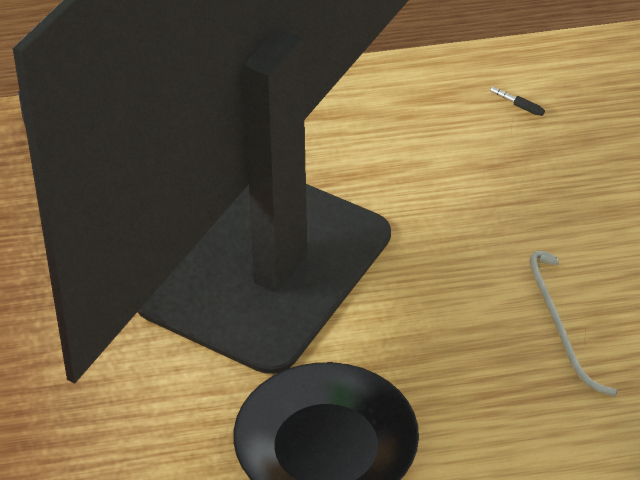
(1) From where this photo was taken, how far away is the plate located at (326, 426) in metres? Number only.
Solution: 1.72
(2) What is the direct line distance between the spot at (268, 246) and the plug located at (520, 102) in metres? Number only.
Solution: 0.36
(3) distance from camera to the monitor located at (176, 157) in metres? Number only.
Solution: 1.59
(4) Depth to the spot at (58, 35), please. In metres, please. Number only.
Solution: 1.36
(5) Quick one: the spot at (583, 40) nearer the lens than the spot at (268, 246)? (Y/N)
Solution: N
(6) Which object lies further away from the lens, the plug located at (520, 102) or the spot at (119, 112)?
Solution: plug located at (520, 102)
